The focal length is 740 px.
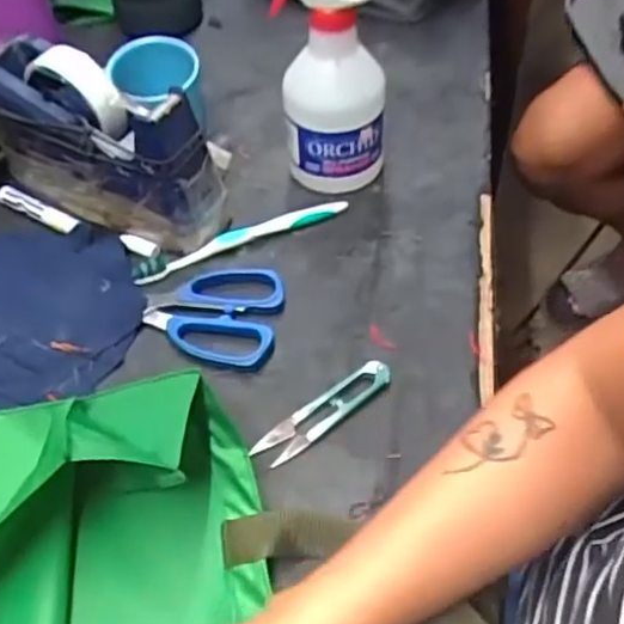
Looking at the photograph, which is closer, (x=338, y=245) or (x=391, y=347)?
(x=391, y=347)

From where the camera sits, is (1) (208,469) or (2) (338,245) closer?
(1) (208,469)

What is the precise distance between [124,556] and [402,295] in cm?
25.5

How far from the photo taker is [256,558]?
410 mm

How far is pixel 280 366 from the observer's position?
50.4 cm

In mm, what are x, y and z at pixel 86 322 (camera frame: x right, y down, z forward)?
(-159, 7, 517)

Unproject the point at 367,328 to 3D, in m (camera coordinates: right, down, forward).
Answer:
(0.039, 0.011, 0.518)

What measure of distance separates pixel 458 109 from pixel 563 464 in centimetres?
41.4

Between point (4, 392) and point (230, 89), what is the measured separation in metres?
0.37

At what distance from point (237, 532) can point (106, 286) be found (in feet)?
0.70

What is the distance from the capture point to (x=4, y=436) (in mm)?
462

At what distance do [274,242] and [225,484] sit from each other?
0.704 ft

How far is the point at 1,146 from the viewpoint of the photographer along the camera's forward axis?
2.009 feet

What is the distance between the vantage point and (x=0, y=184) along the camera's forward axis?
1.986 ft

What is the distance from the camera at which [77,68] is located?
1.720ft

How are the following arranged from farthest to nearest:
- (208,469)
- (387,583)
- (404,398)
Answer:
(404,398), (208,469), (387,583)

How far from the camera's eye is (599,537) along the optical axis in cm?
38.8

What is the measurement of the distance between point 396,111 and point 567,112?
0.37m

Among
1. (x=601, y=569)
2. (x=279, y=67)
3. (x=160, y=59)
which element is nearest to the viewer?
(x=601, y=569)

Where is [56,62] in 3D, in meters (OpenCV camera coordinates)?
(-0.186, -0.181, 0.527)

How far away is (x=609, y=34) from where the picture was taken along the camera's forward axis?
0.95 metres

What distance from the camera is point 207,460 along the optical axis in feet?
1.44

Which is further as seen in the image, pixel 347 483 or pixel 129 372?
pixel 129 372
